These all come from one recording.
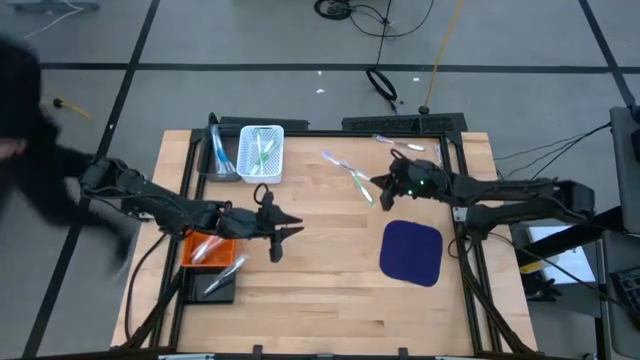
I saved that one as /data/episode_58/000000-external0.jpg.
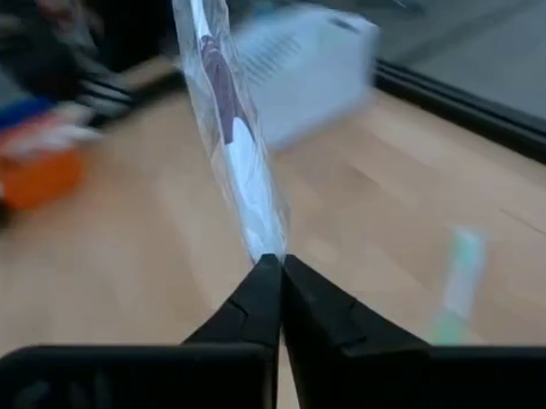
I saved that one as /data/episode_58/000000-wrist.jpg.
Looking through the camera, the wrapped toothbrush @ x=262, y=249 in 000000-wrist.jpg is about 10.7 cm away.
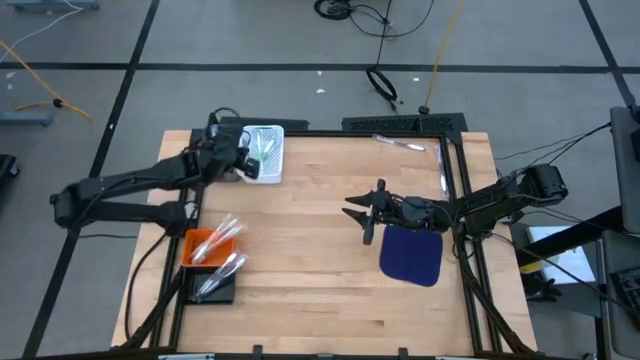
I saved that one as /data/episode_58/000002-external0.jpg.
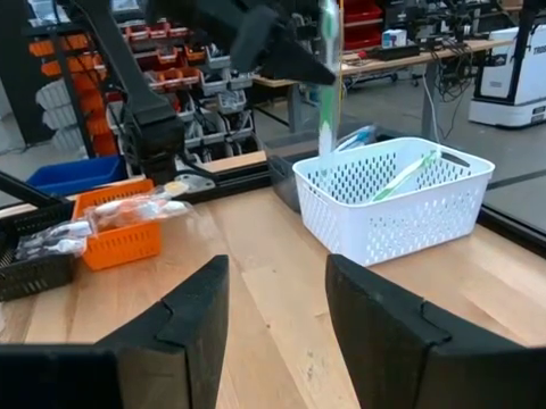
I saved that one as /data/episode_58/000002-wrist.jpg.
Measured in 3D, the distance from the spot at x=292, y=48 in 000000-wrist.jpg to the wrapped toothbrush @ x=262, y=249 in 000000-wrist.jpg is 46.9 cm.
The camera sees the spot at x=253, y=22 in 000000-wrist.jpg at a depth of 56.5 cm.
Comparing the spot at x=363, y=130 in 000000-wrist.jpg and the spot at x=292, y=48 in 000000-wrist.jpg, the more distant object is the spot at x=292, y=48 in 000000-wrist.jpg.
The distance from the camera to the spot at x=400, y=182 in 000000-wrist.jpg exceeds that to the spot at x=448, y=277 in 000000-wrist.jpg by 7.6 cm.
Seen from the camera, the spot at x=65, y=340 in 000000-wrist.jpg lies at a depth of 29.9 cm.
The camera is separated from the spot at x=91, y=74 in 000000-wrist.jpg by 56.7 cm.
